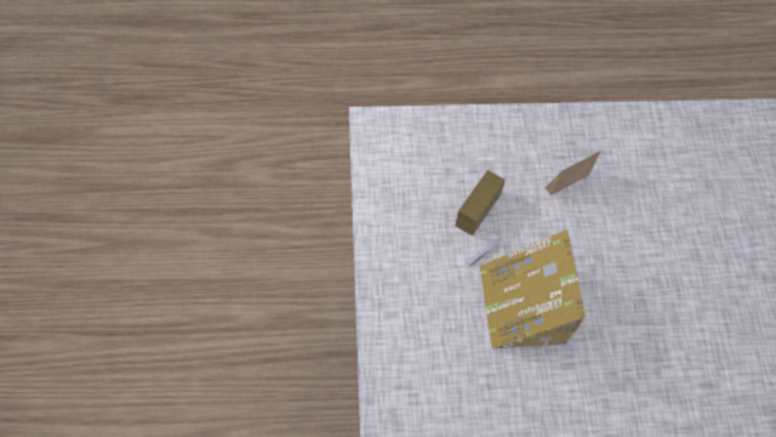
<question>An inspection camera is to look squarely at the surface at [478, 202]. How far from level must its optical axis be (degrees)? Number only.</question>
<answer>89</answer>
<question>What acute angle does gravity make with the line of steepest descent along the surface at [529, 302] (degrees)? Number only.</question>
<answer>46</answer>
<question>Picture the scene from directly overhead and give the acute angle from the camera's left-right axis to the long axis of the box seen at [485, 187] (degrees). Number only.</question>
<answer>57</answer>
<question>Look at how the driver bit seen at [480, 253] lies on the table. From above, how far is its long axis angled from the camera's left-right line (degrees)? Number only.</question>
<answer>40</answer>
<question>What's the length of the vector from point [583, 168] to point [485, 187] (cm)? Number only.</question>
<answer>13.6</answer>
